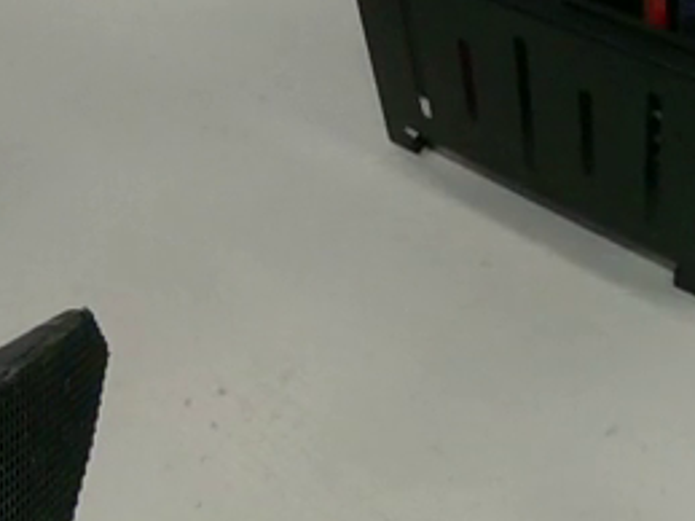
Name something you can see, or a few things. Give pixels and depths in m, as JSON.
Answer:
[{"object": "box", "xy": [578, 98], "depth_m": 0.416}]

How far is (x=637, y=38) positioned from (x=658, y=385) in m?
0.148

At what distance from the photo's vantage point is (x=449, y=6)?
0.431 metres

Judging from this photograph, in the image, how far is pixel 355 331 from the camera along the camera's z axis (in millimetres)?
485

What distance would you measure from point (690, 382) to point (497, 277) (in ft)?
0.326

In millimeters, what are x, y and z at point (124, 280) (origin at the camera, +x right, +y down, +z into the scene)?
(-109, 9, 530)

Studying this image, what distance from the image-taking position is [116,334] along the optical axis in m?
0.511

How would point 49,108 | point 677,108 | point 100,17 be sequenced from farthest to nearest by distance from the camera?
1. point 100,17
2. point 49,108
3. point 677,108

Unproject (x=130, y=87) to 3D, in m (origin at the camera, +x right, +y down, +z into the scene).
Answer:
(-0.126, -0.101, 0.618)

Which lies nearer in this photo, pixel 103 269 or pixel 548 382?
pixel 548 382

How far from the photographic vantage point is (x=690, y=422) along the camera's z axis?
0.425 metres

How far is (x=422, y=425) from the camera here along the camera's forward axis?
450 millimetres

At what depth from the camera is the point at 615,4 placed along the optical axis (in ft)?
1.425

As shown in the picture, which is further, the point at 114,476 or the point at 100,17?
the point at 100,17

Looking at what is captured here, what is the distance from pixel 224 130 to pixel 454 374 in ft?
0.669

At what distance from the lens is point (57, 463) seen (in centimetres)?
13.4

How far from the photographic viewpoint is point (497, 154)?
0.487 m

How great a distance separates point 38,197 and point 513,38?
286mm
